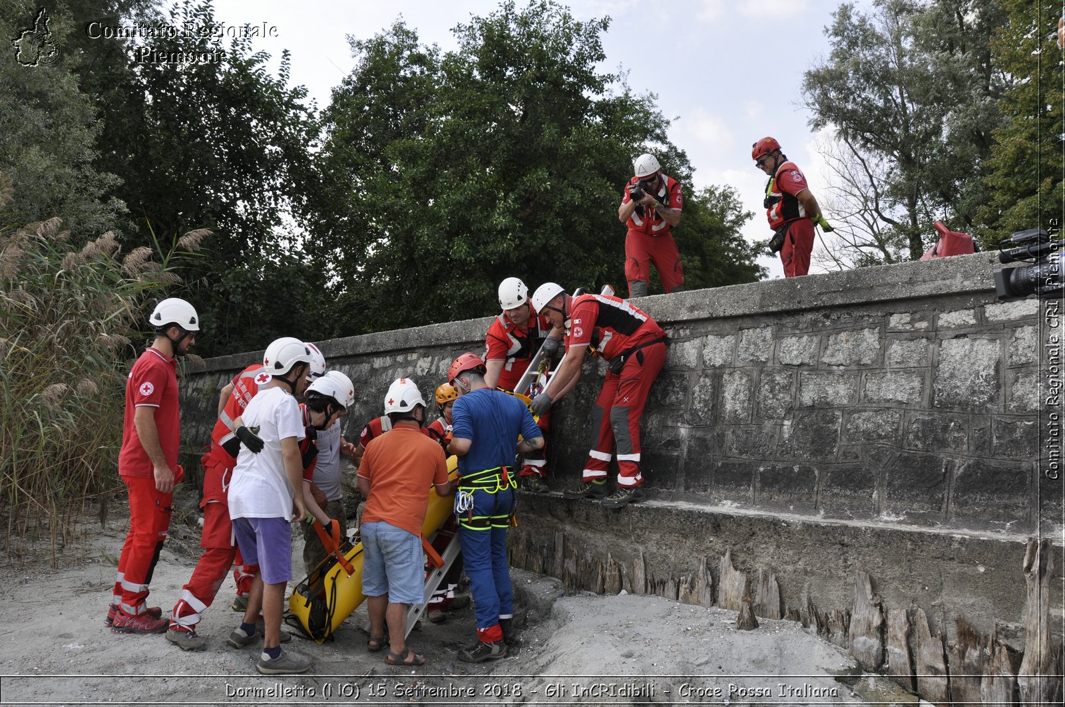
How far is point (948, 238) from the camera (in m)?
5.516
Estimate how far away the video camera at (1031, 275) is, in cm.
341.8
